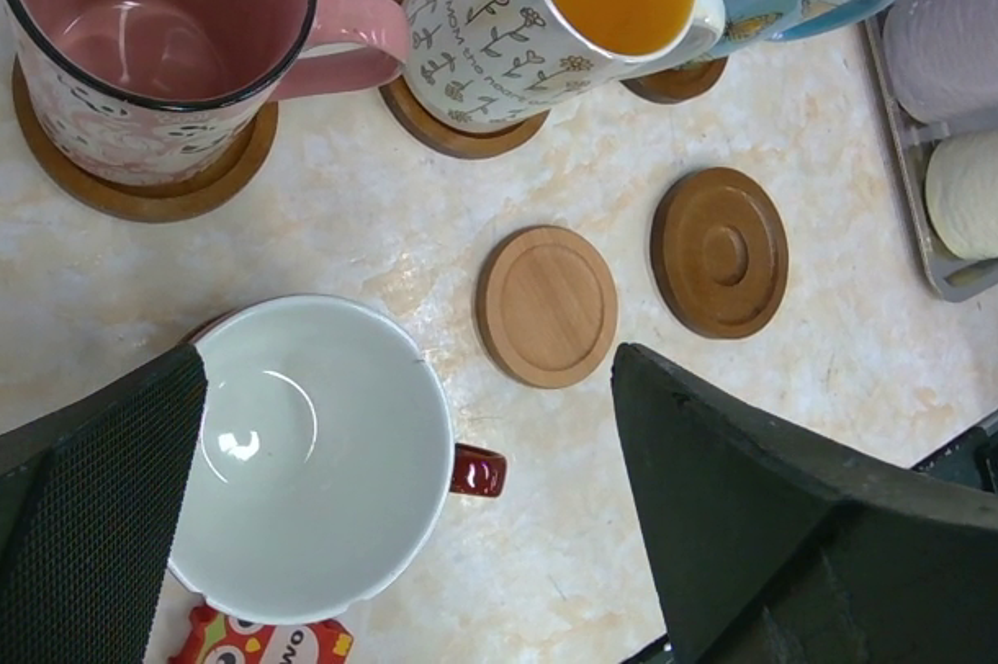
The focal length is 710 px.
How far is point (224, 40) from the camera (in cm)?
29.2
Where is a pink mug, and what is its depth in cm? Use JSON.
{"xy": [172, 5], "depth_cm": 29.8}
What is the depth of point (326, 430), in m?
0.307
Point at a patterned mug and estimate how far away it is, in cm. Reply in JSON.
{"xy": [527, 8], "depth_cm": 26.0}
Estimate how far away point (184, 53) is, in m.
0.306
